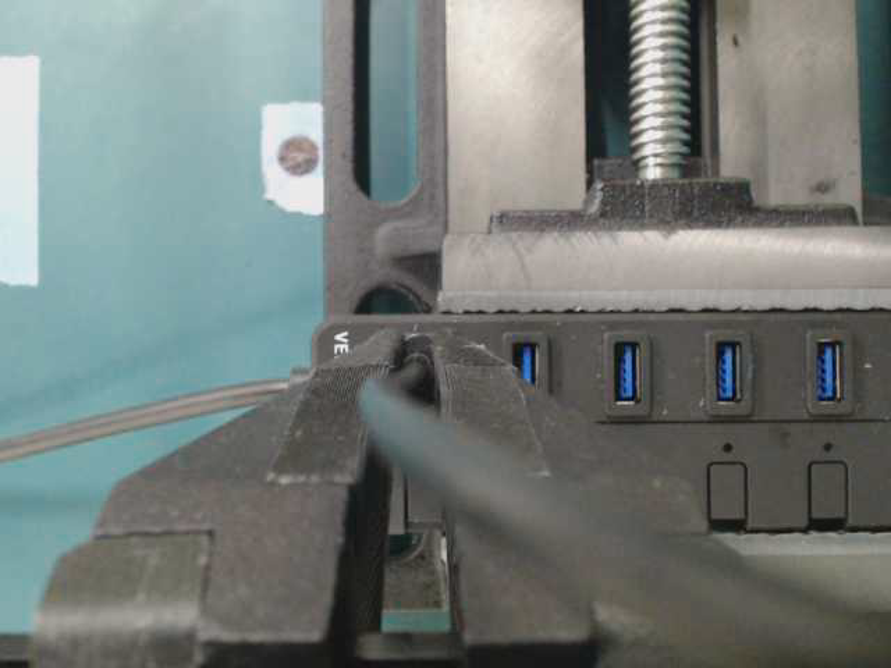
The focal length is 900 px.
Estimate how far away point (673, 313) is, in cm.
18.7
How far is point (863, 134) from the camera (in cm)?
24.2
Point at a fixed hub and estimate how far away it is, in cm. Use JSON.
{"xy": [781, 480], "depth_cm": 18.5}
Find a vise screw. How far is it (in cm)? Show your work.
Pixel: (663, 82)
Edge pixels: (629, 90), (689, 90)
Apparent size = 689 - 629 = 60 px
Real size ≈ 1.3 cm
Distance from the camera = focal length × real size / apparent size = 900 × 1.3 / 60 = 19.5 cm
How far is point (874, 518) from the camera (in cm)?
18.5
